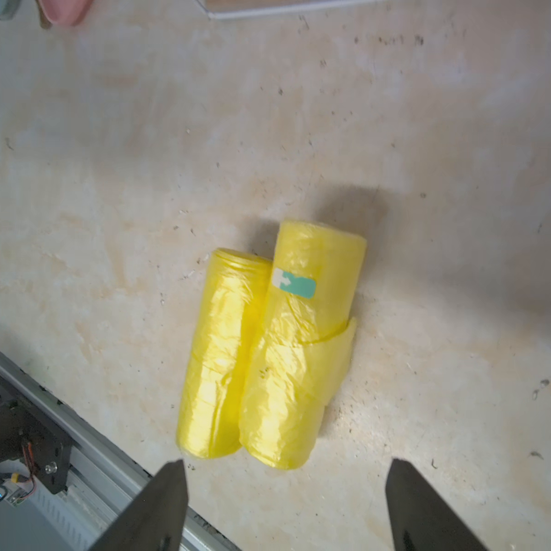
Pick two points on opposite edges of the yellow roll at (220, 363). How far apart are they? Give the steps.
Actual size ≈ 13.1 cm
Edge pixels: (204, 457), (241, 253)
Size in pixels = √((241 - 204)² + (457 - 253)²) = 207 px
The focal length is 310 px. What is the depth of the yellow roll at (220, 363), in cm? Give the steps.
Depth = focal length · actual size / size in pixels = 310 · 13.1 / 207 = 19.6 cm
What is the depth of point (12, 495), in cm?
38.0
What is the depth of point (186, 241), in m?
0.269
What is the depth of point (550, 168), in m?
0.156
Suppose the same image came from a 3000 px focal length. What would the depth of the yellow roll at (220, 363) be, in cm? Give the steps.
Depth = focal length · actual size / size in pixels = 3000 · 13.1 / 207 = 189.9 cm
